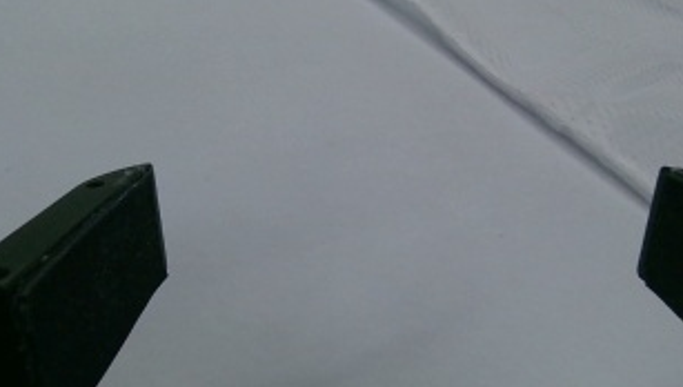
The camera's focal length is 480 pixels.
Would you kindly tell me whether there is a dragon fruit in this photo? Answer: No, there is no dragon fruit in view.
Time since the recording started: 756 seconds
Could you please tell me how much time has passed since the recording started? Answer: It has been 756 seconds since the recording started.
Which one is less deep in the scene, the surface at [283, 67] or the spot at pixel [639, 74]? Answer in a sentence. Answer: Measured from the camera, the closer of the surface at [283, 67] and the spot at pixel [639, 74] is the surface at [283, 67].
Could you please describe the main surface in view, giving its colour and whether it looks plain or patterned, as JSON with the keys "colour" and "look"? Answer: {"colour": "pale grey or white", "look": "plain"}
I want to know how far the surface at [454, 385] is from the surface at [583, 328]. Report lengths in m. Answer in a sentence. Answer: The surface at [454, 385] and the surface at [583, 328] sit about 0.058 metres from each other.
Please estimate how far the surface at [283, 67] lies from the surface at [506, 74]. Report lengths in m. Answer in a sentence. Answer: The surface at [283, 67] and the surface at [506, 74] are 0.135 metres apart.
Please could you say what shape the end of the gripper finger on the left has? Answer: Blocky and angular, with a slanted lower edge
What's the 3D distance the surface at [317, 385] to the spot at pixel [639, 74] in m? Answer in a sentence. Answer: The actual distance between the surface at [317, 385] and the spot at pixel [639, 74] is close to 0.304 metres.
